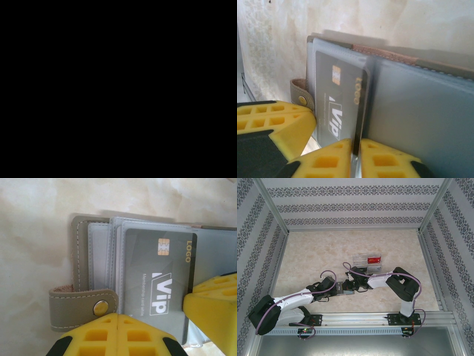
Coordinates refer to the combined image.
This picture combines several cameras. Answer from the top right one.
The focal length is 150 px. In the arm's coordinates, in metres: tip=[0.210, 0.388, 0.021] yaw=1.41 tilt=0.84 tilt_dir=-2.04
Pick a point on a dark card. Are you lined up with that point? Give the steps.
Dark card: at (337, 107)
Spot straight below the gripper: (356, 145)
Error right in the image ≈ -0.017 m
Error up in the image ≈ 0.023 m
Image right, in the arm's axes = (cos(yaw), sin(yaw)) = (cos(1.41), sin(1.41)) = (0.160, 0.987)
Image up, in the arm's axes = (-sin(yaw), cos(yaw)) = (-0.987, 0.160)
Move = error right × image right + error up × image up = -0.017 × (0.160, 0.987) + 0.023 × (-0.987, 0.160) = (-0.025, -0.013) m
Target = tip + move = (0.210, 0.388) + (-0.025, -0.013) = (0.185, 0.375) m
Length of the move = √((-0.025)² + (-0.013)²) = 0.028 m
Lined up (within 0.02 m)? 0.028 ≥ 0.02, so no
